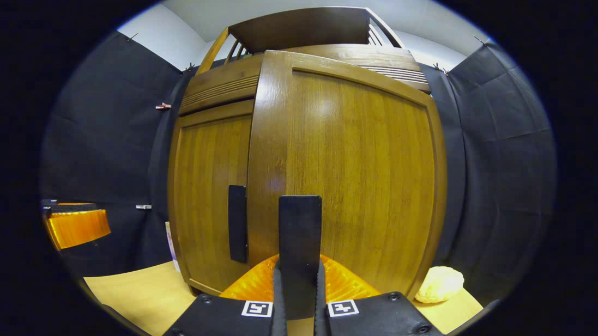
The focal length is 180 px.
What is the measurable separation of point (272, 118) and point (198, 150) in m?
0.242

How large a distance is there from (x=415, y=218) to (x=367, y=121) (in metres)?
0.152

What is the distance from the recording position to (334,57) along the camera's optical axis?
0.274 meters

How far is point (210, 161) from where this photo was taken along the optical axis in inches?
12.12

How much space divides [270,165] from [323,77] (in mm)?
128

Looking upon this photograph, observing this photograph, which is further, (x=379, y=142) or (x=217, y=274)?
(x=217, y=274)

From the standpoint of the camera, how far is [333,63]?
17.4 centimetres

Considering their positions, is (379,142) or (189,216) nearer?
(379,142)

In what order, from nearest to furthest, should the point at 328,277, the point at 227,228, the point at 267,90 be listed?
the point at 328,277, the point at 267,90, the point at 227,228

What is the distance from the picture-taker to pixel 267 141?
16.2cm

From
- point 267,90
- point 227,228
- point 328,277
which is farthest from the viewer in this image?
point 227,228

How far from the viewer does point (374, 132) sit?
0.582 feet

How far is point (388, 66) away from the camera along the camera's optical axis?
0.244 metres

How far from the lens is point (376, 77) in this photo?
0.180m

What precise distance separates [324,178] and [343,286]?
11.0 cm

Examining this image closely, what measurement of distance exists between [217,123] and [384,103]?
0.300m

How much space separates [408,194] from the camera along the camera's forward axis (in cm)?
18.2

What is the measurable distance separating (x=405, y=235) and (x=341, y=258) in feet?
0.312

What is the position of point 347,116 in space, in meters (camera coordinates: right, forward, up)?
(0.051, 0.173, 0.063)

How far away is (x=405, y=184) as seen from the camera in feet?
0.597

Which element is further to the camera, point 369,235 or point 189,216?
point 189,216

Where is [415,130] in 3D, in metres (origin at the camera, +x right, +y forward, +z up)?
(0.154, 0.189, 0.059)

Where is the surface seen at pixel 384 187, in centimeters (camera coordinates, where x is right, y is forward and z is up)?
(9.4, 17.6, -2.4)
